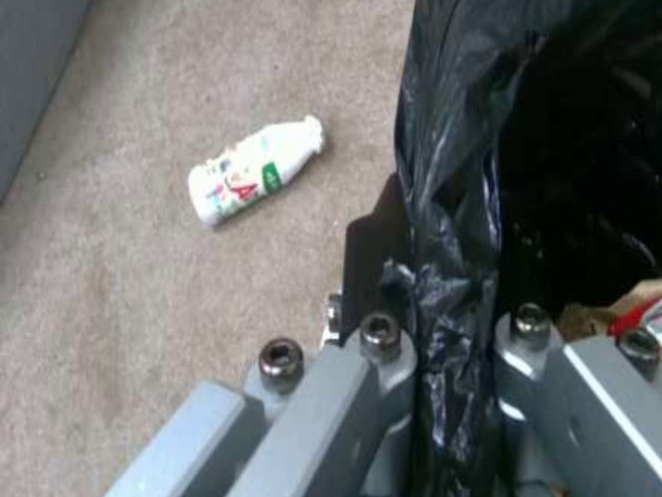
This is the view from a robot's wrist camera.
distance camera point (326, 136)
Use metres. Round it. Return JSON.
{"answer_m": 0.56}
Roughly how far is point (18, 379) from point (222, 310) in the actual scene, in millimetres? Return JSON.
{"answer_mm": 216}
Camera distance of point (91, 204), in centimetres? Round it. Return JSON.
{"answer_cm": 59}
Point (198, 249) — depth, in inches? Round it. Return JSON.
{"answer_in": 21}
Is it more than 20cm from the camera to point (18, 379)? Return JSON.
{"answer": true}
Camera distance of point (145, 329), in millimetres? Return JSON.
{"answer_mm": 506}
